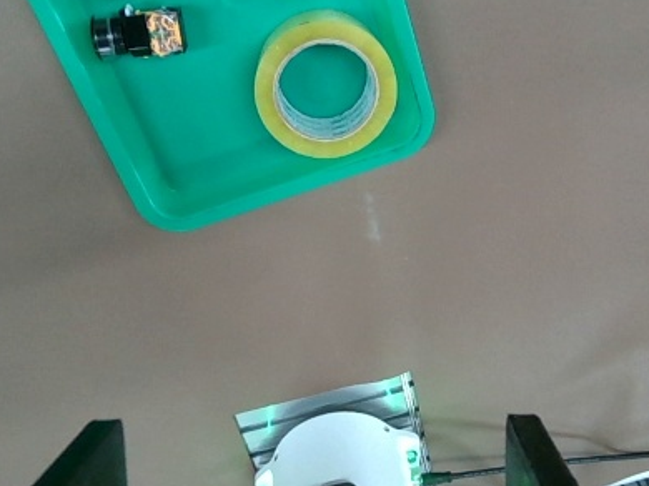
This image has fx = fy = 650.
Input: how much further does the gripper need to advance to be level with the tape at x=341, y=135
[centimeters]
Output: 36.5 centimeters
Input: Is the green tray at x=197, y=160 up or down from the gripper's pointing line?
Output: up
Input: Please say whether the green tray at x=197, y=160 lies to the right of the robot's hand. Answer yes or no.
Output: no
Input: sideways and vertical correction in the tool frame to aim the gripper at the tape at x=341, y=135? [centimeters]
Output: left: 0.5 centimeters / up: 7.1 centimeters
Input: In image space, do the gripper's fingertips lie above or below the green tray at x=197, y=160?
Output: below
